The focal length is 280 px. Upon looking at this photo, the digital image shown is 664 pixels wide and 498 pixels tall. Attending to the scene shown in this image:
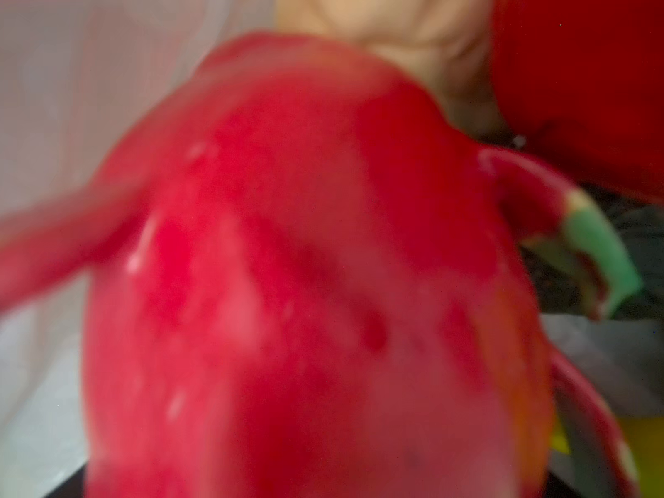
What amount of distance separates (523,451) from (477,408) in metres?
0.017

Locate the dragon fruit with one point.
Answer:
[312,280]

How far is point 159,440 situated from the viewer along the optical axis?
0.036 metres

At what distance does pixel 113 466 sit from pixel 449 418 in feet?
0.166

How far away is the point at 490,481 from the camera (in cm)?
4.8

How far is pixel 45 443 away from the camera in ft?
0.443

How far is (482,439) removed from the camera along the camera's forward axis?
0.160 ft

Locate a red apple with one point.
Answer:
(614, 86)

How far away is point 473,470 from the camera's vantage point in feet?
0.154

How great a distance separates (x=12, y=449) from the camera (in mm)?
137

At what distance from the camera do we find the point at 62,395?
13.5 cm

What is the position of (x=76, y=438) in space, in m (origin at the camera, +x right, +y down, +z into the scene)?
(-0.129, 0.089, 0.135)

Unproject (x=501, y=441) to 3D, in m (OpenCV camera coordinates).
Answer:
(0.029, 0.031, 0.051)

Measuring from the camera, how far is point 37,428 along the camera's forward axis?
0.444 feet
